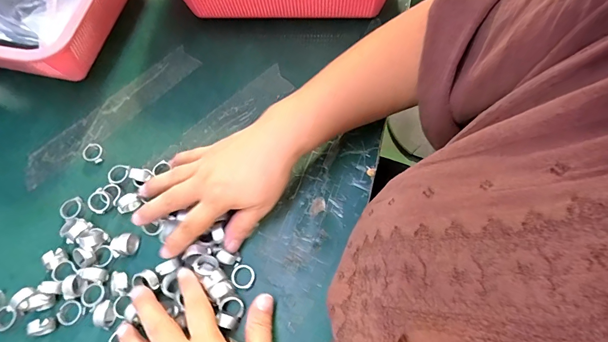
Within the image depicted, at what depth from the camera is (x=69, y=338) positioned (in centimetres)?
30.8

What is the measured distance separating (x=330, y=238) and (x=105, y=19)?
381mm

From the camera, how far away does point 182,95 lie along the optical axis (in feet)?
1.33

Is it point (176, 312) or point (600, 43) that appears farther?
point (176, 312)

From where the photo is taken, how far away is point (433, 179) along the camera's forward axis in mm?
219

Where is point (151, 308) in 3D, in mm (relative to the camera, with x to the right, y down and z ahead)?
(-126, 113, 282)

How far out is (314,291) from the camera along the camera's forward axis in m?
0.32

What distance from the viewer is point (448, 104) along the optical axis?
0.28 m

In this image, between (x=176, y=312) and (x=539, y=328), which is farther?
(x=176, y=312)

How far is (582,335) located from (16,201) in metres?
0.48

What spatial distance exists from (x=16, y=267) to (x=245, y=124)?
0.27m

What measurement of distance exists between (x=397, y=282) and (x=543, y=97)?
13.7 cm

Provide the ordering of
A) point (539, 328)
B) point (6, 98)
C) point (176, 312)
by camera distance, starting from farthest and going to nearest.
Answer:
1. point (6, 98)
2. point (176, 312)
3. point (539, 328)

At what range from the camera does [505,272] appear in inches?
6.65

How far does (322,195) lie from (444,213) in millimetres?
163

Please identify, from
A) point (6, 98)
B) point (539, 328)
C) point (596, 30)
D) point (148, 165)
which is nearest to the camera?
point (539, 328)

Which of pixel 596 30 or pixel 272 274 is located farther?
pixel 272 274

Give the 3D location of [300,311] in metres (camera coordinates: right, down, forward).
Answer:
(-0.003, 0.127, 0.308)

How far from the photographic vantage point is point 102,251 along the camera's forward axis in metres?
0.33

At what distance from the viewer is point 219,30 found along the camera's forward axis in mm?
443

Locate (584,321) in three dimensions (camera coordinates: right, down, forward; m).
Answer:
(0.116, 0.062, 0.142)

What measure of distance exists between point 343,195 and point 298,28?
23.3 centimetres

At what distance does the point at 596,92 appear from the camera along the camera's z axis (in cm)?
16.2
